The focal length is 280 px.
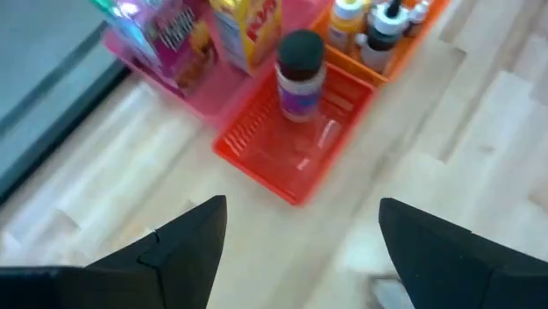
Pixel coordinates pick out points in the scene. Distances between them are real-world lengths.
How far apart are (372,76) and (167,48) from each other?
0.727 ft

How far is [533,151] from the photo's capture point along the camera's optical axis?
0.326 metres

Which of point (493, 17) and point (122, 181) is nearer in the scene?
point (122, 181)

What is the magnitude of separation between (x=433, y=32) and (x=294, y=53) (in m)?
0.253

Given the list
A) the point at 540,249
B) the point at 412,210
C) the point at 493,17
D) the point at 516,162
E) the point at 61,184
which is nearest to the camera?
the point at 412,210

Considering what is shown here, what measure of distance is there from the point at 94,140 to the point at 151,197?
11.4 cm

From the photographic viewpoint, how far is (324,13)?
1.085ft

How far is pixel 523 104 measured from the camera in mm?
345

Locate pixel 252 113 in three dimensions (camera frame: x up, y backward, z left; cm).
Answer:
(4.5, -31.9, 2.4)

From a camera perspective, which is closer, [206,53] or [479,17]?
[206,53]

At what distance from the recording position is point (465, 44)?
37.7cm

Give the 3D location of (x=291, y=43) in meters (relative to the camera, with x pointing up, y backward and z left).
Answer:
(0.099, -0.256, -0.016)

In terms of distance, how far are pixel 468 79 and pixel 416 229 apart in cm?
36.9

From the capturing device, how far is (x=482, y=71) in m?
0.363

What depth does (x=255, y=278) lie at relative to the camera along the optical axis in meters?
0.306

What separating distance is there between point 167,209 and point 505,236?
1.247 ft

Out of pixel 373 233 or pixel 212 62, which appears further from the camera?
pixel 212 62

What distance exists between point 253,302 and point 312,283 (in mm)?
66

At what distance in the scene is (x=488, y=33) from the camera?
1.243 feet

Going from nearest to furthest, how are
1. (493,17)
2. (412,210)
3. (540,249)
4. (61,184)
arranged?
(412,210) < (540,249) < (61,184) < (493,17)

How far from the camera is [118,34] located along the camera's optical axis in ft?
1.020

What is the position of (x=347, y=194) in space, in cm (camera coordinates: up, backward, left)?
(-4.6, -32.7, -8.5)

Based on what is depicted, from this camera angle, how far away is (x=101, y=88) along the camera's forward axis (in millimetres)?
378
